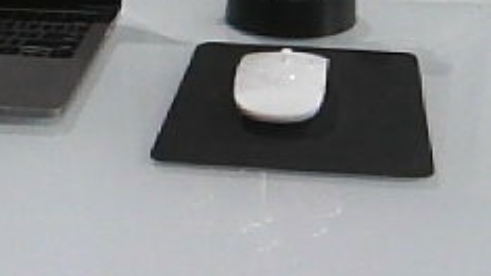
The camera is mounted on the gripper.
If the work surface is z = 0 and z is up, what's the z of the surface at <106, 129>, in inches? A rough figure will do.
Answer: ~0 inches
